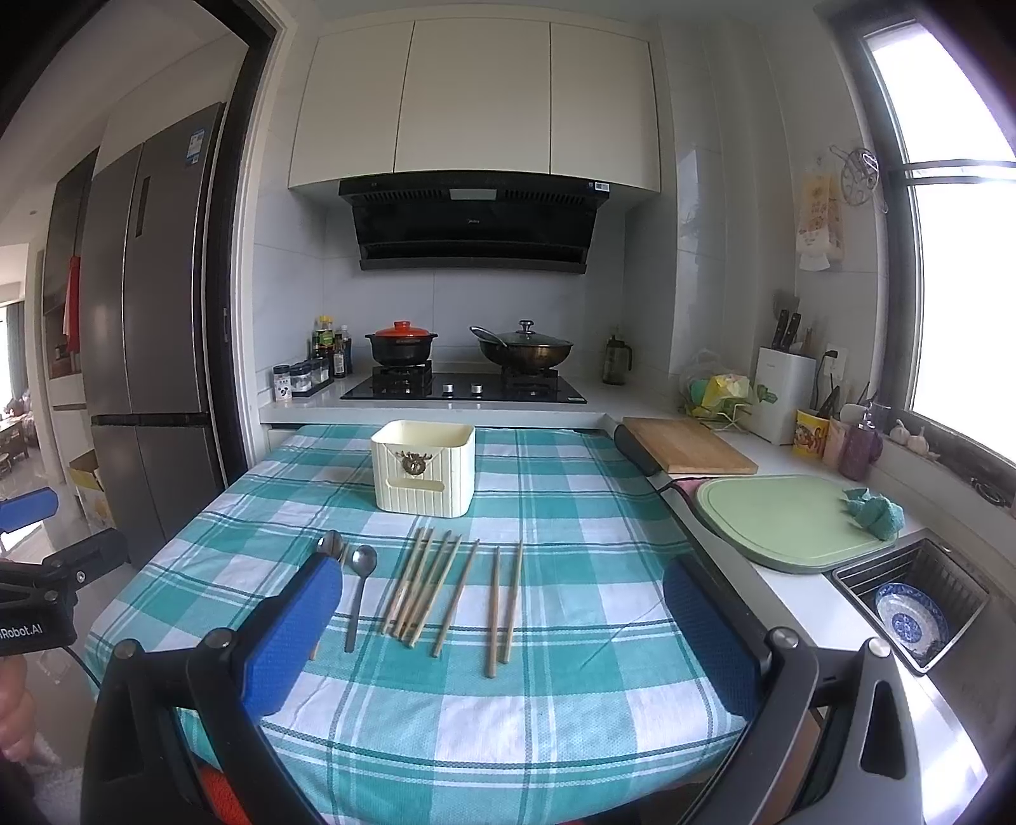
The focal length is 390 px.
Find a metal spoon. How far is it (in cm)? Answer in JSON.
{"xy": [365, 556], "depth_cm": 49.6}
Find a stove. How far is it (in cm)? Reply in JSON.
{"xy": [389, 382], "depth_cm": 127.2}
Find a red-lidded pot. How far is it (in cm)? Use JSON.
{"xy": [404, 344], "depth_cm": 124.4}
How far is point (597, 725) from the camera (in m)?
0.282
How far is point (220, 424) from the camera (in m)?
0.974
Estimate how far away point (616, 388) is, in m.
1.433
